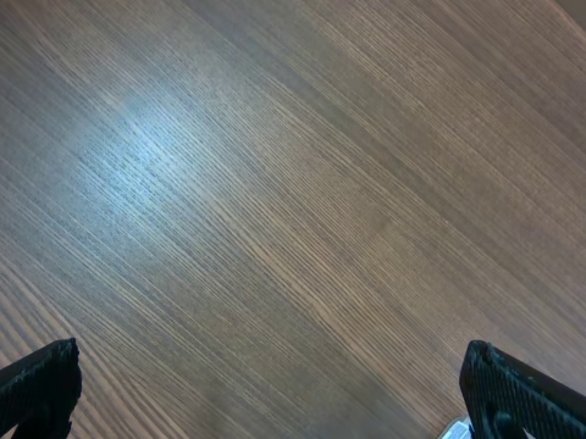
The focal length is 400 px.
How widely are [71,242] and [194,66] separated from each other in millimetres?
165

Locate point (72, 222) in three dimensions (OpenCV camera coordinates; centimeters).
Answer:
(-15.9, 0.2, 27.7)

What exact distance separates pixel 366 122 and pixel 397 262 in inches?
4.69

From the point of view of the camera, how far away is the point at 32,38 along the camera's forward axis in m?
0.29

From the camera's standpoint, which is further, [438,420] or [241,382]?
[438,420]

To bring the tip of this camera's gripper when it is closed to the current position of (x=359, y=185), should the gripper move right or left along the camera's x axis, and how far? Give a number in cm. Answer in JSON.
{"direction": "right", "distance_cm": 5.9}

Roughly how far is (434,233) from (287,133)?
0.478ft

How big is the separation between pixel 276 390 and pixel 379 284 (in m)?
0.11

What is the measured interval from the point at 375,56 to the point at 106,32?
0.22 meters

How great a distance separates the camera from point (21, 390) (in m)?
0.07

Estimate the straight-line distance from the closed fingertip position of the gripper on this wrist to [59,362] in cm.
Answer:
4.7

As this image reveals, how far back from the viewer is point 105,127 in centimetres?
29.3

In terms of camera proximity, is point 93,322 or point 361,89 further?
point 361,89

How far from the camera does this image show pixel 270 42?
1.088ft

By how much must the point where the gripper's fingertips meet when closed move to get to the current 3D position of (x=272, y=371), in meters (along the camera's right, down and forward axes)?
(-0.009, 0.077, 0.194)

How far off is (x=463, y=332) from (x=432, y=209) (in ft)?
0.34

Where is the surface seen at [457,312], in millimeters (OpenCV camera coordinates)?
(132, 75, 325)

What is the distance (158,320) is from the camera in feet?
0.91

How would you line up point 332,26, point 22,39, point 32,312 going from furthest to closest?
point 332,26, point 22,39, point 32,312

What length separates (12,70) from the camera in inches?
11.24

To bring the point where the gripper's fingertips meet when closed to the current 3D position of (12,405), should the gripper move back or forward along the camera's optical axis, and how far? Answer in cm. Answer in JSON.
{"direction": "back", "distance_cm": 2.6}

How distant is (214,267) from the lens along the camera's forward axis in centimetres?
29.2

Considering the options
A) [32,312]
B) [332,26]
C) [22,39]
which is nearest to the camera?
[32,312]

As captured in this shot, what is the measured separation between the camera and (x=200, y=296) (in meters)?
0.29

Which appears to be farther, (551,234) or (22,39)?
(551,234)

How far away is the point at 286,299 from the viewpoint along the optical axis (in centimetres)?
29.9

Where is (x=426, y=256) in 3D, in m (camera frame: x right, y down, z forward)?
(0.108, 0.030, 0.328)
